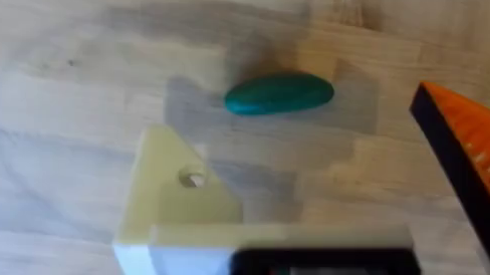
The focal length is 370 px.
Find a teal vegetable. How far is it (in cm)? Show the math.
Location: (279, 94)
Edge pixels: (224, 98), (332, 86)
Size in pixels = sqrt((332 - 224)^2 + (98 - 86)^2) = 109 px
True size: about 9.0 cm
Distance from the camera = focal length * true size / size in pixels = 370 * 9.0 / 109 = 30.6 cm
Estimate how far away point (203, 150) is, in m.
0.310
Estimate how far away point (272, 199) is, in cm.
31.9
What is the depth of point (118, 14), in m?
0.300
